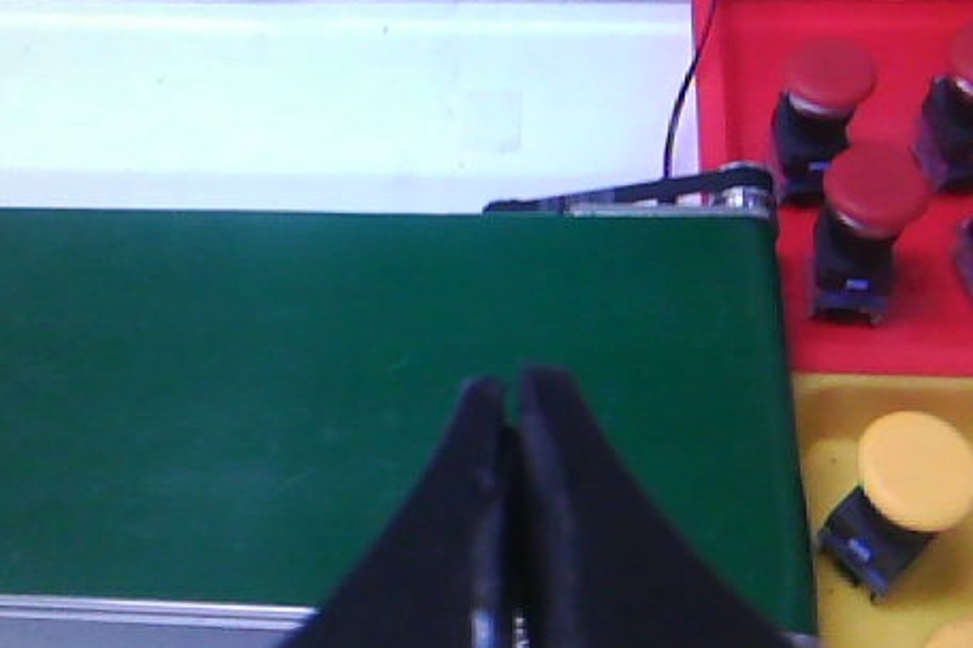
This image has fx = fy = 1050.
In top-left-origin pixel coordinates, is the y of the yellow button seen at <918, 465> minus the y of the red button seen at <875, 184> positive or negative?
positive

Which of the image's two halves, left or right, should you print if you want the yellow button seen at <918, 465> out of the print?
left

